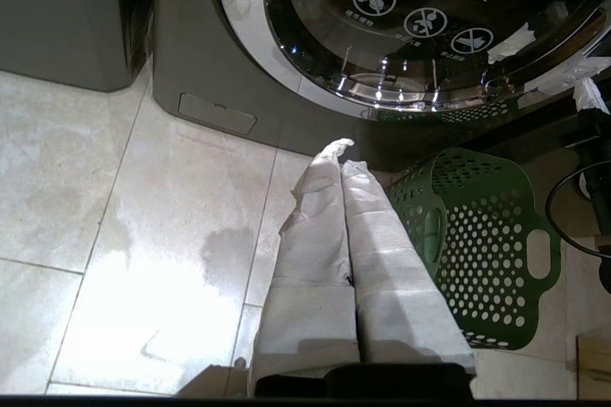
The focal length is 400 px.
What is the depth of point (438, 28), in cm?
55.6
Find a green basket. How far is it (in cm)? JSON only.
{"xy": [463, 201], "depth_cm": 104.7}
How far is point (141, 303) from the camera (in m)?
0.847
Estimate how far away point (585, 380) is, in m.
1.194
